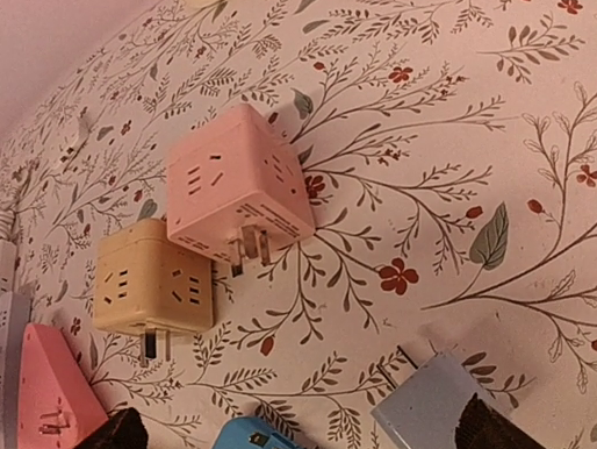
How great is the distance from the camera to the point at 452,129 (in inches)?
7.91

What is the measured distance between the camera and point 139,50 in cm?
43.2

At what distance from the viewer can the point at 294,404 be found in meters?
0.190

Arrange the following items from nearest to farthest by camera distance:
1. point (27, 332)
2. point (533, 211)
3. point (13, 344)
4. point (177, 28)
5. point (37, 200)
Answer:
point (533, 211) < point (27, 332) < point (13, 344) < point (177, 28) < point (37, 200)

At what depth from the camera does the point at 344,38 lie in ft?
0.868

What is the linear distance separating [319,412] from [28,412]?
0.854 feet

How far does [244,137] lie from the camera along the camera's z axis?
0.616 ft

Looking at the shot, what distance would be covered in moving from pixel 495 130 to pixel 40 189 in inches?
20.26

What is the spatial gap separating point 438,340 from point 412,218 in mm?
62

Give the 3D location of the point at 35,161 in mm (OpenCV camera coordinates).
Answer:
(-390, -95, 495)

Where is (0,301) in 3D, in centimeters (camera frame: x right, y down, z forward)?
(-33.5, 8.6, 35.3)

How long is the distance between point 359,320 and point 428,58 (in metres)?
0.163

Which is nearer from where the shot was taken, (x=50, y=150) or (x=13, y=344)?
(x=13, y=344)

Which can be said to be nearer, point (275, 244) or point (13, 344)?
point (275, 244)

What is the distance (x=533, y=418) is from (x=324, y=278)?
4.93 inches

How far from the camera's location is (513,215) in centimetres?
17.0

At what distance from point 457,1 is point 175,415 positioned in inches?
13.03

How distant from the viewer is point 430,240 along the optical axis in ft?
0.614

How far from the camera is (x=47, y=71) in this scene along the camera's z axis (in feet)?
1.874

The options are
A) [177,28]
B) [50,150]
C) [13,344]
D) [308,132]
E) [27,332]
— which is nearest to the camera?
[308,132]

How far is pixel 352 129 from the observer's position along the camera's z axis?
0.233 meters

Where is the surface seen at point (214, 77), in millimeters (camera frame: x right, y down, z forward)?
(-73, -128, 324)

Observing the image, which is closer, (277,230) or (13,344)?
(277,230)
